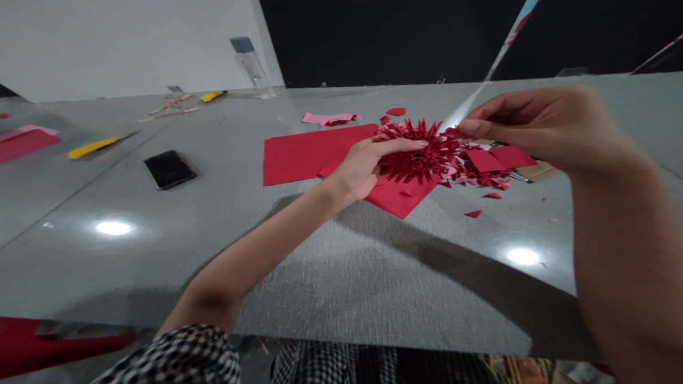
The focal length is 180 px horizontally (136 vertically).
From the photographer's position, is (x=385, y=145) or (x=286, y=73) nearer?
(x=385, y=145)

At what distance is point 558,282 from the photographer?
227 mm

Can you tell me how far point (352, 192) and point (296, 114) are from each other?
52.6cm

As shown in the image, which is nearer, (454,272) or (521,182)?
(454,272)

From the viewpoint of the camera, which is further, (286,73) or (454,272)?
(286,73)

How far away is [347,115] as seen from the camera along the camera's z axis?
0.526 m

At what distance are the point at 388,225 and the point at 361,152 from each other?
18.7 cm

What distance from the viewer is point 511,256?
253mm

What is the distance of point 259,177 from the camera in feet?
1.324

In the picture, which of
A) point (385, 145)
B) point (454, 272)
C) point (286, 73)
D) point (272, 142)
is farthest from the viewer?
point (286, 73)

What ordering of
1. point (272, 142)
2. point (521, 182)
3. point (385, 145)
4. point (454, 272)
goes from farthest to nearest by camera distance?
point (272, 142), point (521, 182), point (454, 272), point (385, 145)

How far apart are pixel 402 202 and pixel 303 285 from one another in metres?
0.233

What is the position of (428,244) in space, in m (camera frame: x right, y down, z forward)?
(0.135, 0.107, 0.272)

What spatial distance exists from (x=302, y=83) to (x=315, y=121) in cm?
34.1

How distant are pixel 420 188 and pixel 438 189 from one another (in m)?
0.038

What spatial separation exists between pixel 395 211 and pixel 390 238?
0.207 feet

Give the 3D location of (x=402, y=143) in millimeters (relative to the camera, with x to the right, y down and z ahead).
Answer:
(60, -62, 174)

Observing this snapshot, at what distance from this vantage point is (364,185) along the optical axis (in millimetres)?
195

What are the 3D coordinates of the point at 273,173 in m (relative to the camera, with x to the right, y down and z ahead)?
(-0.151, -0.053, 0.400)

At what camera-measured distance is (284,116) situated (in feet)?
1.857

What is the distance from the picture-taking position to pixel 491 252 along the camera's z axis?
0.259m

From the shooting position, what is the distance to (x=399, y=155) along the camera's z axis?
19.8cm

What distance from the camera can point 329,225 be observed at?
0.307 metres
